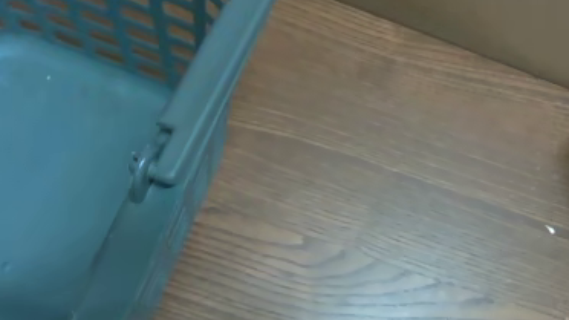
Q: Say which is more distant from the camera: the surface at (436, 54) or the surface at (549, 274).
A: surface at (436, 54)
Q: Say the depth of the surface at (100, 299). Give it in cm.
A: 16.5
Q: What distance is there between the surface at (455, 14) and the surface at (516, 42)? Give it in cm.
A: 7.2
